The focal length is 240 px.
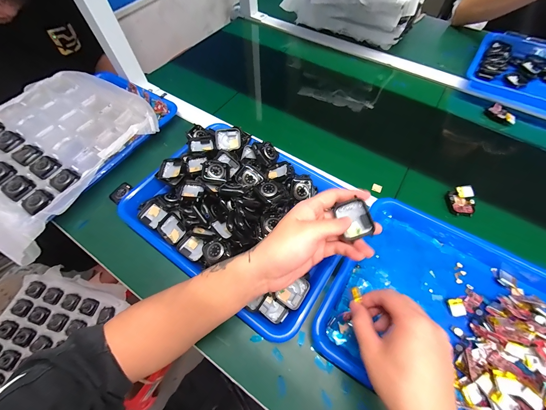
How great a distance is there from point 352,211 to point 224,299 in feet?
0.562

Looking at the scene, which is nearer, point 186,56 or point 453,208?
point 453,208

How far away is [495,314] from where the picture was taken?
30.6 cm

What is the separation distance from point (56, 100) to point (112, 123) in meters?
0.158

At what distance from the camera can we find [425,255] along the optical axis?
357 mm

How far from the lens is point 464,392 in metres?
0.276

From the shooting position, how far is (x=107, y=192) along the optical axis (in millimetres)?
414

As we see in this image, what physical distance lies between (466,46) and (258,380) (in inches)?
36.76

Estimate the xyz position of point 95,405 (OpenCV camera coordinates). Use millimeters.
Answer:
(-171, 192, 228)

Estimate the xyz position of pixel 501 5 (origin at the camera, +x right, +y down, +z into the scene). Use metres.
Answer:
(0.554, -0.483, 0.575)

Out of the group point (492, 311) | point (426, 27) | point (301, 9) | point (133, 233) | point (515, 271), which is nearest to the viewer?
point (492, 311)

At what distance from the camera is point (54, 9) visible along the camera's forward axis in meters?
0.563

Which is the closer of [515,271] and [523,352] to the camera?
[523,352]

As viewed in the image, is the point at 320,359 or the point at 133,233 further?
the point at 133,233

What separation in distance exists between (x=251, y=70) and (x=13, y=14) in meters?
0.589

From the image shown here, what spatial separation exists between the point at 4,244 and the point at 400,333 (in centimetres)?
52.2

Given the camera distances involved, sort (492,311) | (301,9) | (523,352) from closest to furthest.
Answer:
1. (523,352)
2. (492,311)
3. (301,9)

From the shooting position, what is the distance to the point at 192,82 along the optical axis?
2.281 feet

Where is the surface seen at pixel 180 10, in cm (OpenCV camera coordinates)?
(-44.9, -94.5, 115.6)

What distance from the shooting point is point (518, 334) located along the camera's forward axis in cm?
28.2

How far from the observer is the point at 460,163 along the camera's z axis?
3.068ft

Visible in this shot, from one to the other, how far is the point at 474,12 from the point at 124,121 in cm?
90.2

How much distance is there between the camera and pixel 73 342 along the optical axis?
0.253m
